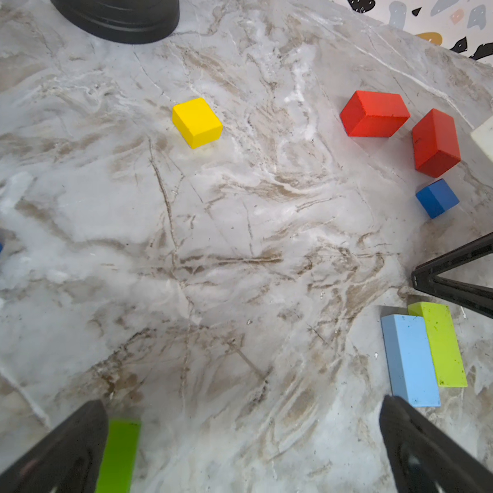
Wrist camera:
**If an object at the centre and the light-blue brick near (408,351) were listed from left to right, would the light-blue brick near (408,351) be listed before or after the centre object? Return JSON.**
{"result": "after"}

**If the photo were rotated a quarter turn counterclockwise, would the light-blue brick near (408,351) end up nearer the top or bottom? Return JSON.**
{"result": "top"}

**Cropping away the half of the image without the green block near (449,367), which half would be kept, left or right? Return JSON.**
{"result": "right"}

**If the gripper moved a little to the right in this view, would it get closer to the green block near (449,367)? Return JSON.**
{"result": "yes"}

